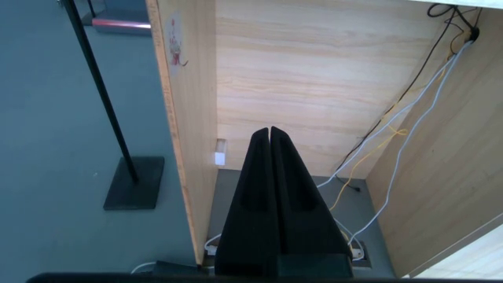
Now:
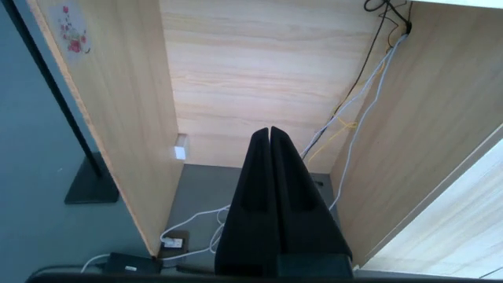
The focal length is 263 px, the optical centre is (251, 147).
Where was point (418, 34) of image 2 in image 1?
[488, 40]
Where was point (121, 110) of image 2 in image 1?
[193, 121]
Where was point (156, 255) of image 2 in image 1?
[201, 263]
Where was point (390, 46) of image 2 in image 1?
[452, 53]
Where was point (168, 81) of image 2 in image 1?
[216, 87]
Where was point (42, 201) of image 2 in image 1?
[81, 208]
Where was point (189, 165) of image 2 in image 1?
[226, 170]
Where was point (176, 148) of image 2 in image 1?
[216, 154]
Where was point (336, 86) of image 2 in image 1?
[386, 92]
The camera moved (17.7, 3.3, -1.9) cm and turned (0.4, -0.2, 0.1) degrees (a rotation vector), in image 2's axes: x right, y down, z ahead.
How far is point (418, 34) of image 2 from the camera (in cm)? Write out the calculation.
Match in image 1: (488, 40)
Lens distortion: small
Corrected for the turn = (488, 40) rotated by (-0.4, 0.2, -0.1) degrees = (489, 41)
Disparity in x = 489 - 418 = 71 px
Pixels from centre = 489 - 251 = 238 px
Depth = (focal length × move right - pixels from centre × move ahead) / disparity = (263 × 17.7 - 238 × (-1.9)) / 71 = (4655.1 - (-452.2)) / 71 = 5107.3 / 71 = 71.9 cm
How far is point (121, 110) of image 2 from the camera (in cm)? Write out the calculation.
Match in image 1: (193, 121)
Lens distortion: small
Corrected for the turn = (193, 121) rotated by (-0.4, 0.2, -0.1) degrees = (194, 123)
Disparity in x = 194 - 121 = 73 px
Pixels from centre = 194 - 251 = -57 px
Depth = (focal length × move right - pixels from centre × move ahead) / disparity = (263 × 17.7 - (-57) × (-1.9)) / 73 = (4655.1 - 108.3) / 73 = 4546.8 / 73 = 62.3 cm
